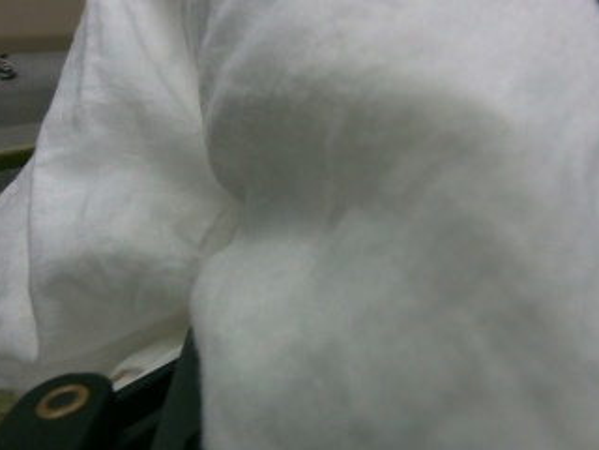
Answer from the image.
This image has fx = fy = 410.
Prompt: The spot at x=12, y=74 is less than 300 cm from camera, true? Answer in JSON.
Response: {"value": true}

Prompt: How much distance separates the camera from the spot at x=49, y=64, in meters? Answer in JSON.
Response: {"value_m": 1.99}

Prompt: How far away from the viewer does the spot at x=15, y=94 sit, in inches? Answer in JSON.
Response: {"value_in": 70}

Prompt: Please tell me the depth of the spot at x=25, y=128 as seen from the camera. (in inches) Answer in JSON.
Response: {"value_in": 65}

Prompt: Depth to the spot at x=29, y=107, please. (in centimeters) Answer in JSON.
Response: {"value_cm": 175}

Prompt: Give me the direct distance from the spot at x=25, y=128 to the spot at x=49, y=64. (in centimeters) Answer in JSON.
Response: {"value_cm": 52}

